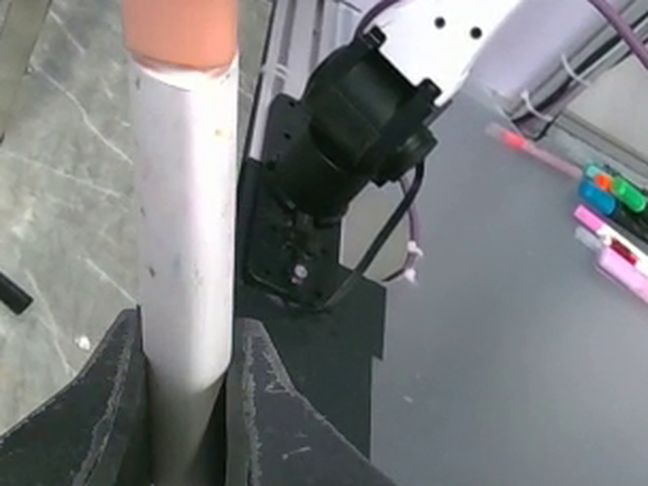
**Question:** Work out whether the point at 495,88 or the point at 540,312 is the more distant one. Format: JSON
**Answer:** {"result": "point at 495,88"}

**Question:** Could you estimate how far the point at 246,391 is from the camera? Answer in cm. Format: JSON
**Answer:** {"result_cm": 10.8}

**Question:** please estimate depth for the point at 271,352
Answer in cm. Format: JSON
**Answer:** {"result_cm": 12.6}

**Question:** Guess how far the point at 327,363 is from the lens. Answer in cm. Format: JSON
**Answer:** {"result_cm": 55.3}

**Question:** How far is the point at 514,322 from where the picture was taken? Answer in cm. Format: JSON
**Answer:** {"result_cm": 69.1}

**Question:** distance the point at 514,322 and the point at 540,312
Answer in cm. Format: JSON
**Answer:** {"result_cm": 4.0}

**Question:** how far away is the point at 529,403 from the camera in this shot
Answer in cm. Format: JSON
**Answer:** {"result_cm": 64.5}

